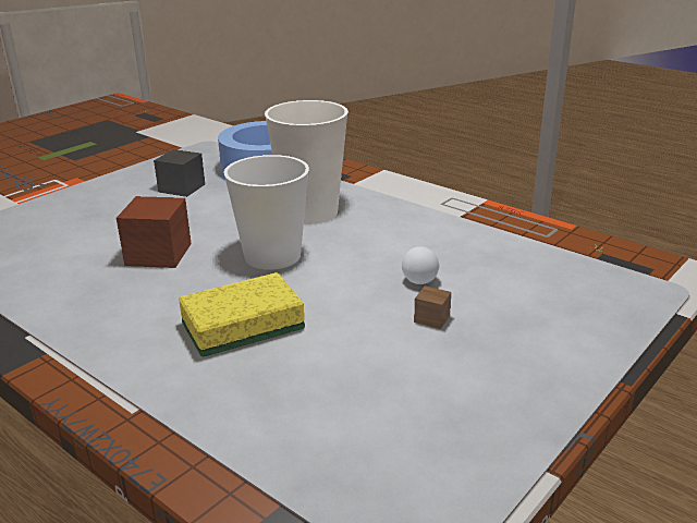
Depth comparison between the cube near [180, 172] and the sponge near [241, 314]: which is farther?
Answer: cube
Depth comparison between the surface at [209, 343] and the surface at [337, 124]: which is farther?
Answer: surface at [337, 124]
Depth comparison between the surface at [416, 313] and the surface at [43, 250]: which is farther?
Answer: surface at [43, 250]
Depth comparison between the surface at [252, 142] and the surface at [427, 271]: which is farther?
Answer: surface at [252, 142]
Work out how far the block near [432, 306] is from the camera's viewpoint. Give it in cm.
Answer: 61.3
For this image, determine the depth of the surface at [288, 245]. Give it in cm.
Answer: 70.4
